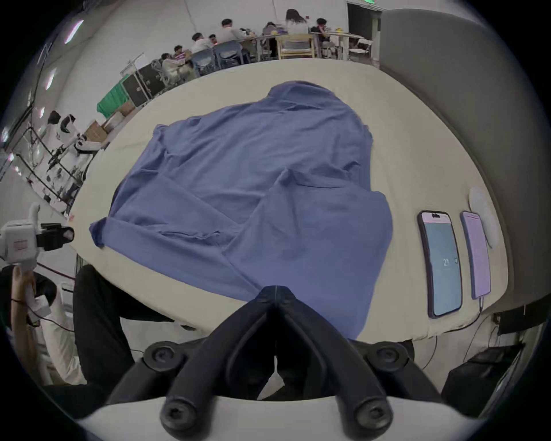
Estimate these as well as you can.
Question: Report the point-to-point distance between the surface at 321,116 and the surface at 406,152. Tell me briefly.
Answer: My estimate is 21.7 cm.

Question: For the log: distance between the surface at 177,189 and the surface at 174,98? Tell me briefly.
Answer: It's about 97.8 cm.

Question: Is the surface at 303,181 farther from the camera than the surface at 174,98?
Answer: no

Question: Calculate the distance from the surface at 252,173 to the surface at 303,181. Tell me briefly.
Answer: Estimated: 8.9 cm.

